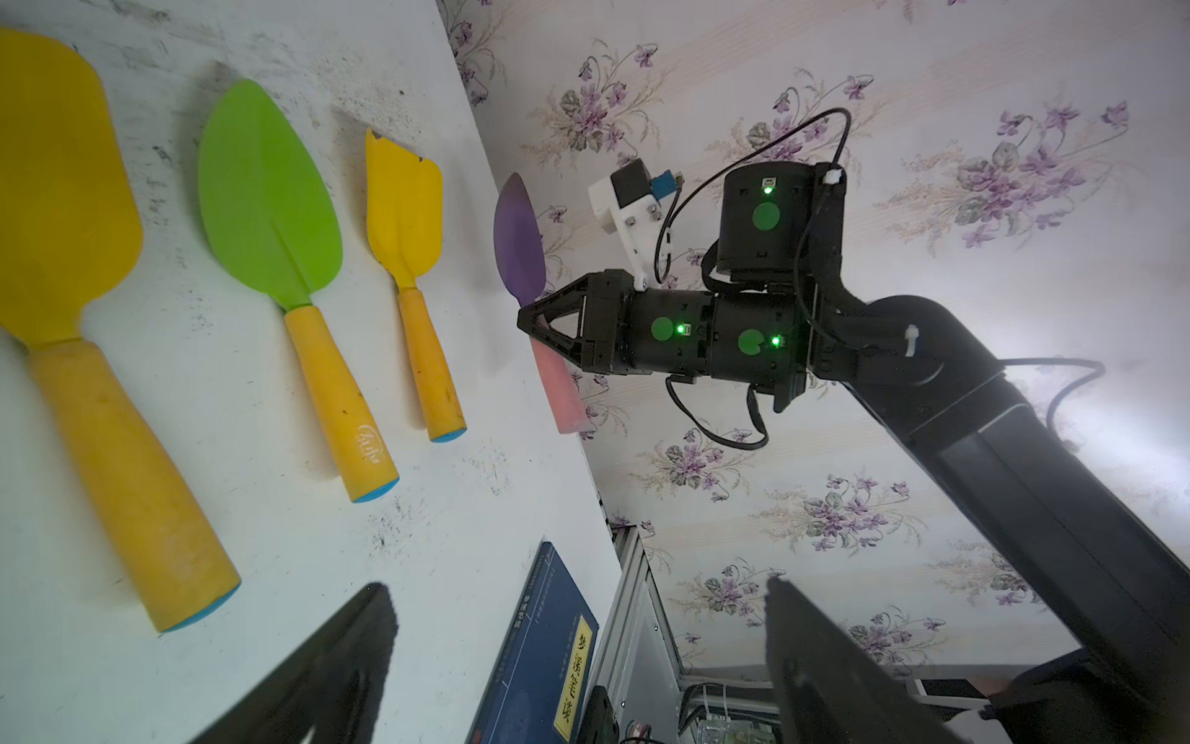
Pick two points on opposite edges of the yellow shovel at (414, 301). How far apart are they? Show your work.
Actual size ≈ 18.8 cm
Opposite edges: (399, 146), (426, 422)
Size in pixels = sqrt((426 - 399)^2 + (422 - 146)^2) = 277 px
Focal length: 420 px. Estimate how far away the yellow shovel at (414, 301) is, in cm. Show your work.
Distance = focal length * actual size / size in pixels = 420 * 18.8 / 277 = 28.5 cm
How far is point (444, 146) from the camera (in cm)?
38.8
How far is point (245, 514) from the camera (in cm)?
19.6
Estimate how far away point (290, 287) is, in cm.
22.9
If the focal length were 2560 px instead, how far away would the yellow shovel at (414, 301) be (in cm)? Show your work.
Distance = focal length * actual size / size in pixels = 2560 * 18.8 / 277 = 173.7 cm
